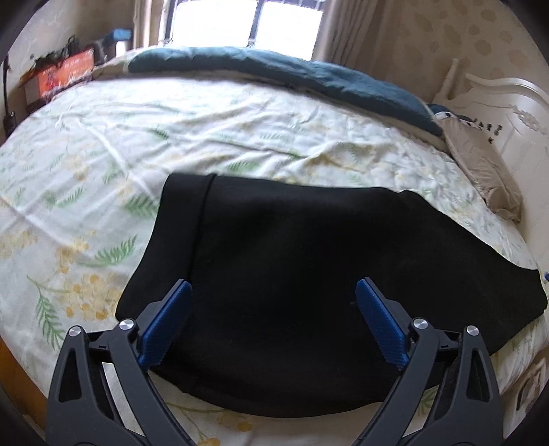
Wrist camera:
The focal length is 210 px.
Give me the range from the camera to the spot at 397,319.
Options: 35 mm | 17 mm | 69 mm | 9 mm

69 mm

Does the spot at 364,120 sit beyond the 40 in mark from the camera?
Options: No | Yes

No

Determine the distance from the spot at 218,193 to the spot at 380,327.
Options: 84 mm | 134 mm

134 mm

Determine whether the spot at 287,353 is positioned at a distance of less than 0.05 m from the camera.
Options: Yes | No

No

